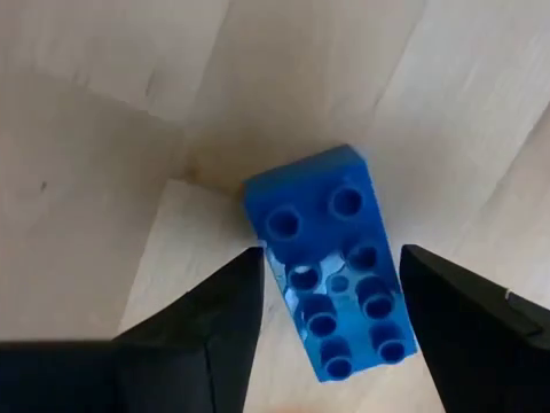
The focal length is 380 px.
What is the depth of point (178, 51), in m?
0.098
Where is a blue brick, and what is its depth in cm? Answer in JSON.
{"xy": [331, 275], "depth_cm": 10.5}
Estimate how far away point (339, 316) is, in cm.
10.9
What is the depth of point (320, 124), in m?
0.107
